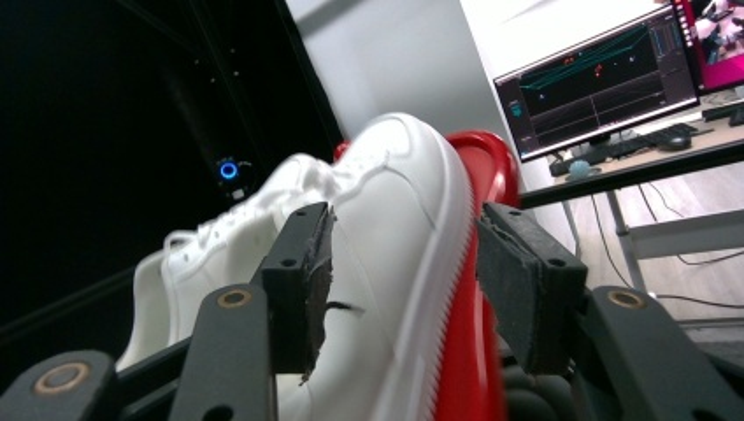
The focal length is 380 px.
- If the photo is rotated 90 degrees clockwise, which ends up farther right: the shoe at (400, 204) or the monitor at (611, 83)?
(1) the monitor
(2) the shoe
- 1
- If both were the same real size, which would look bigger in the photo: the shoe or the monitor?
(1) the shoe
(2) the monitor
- 1
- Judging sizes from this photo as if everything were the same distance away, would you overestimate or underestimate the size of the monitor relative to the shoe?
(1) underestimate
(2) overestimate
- 1
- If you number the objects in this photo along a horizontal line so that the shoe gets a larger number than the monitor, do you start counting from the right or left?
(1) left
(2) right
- 2
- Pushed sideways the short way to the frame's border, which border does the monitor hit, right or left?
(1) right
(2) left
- 1
